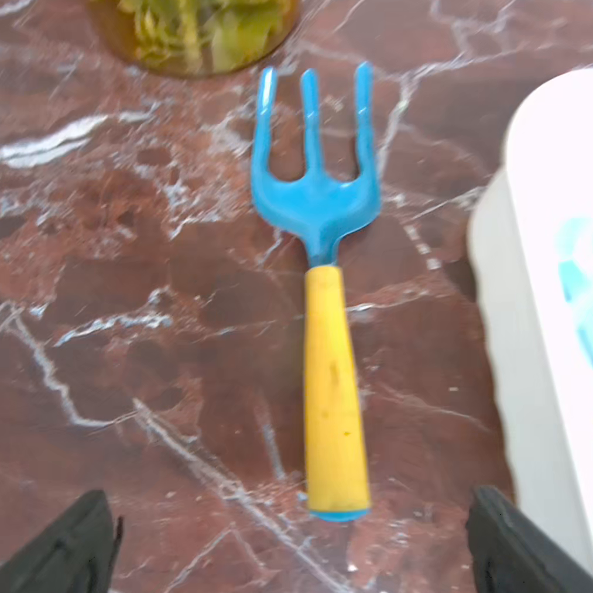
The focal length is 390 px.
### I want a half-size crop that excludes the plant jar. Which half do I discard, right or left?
left

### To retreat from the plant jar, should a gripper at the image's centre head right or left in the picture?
right

